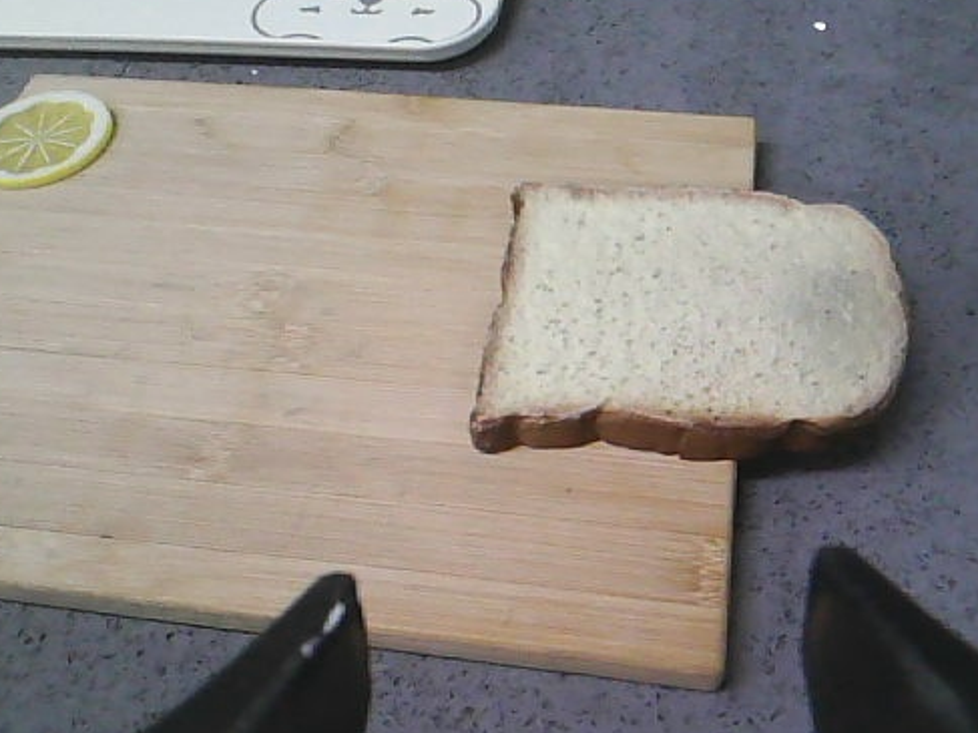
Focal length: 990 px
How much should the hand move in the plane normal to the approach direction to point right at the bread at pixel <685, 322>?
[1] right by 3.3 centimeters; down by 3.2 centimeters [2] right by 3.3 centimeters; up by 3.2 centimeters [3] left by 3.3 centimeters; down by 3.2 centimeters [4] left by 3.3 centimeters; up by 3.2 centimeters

[1]

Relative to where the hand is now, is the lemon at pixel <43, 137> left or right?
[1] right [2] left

[2]

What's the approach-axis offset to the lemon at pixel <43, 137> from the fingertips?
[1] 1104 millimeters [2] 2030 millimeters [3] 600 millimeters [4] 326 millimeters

[4]

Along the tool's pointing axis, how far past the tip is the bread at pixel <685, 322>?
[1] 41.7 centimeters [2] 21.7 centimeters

[2]

